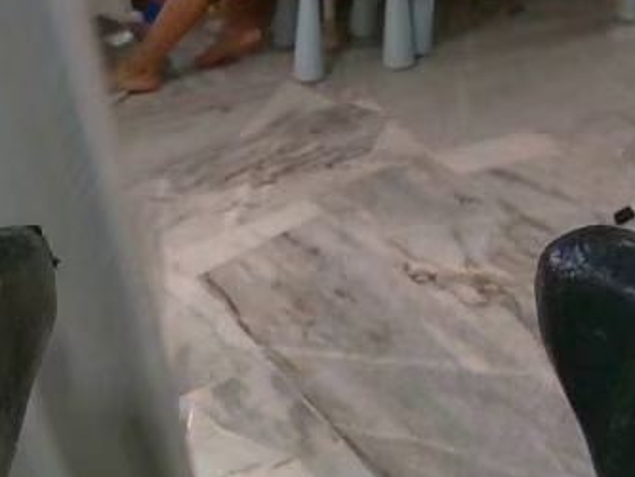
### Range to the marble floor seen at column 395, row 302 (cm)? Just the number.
133.1

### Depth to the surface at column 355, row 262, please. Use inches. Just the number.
56.0

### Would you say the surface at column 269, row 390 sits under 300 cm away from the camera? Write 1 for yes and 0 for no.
1

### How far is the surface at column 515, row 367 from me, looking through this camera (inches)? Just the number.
47.4

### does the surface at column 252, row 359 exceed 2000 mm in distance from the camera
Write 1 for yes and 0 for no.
0

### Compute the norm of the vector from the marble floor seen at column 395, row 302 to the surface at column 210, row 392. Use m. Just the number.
0.355

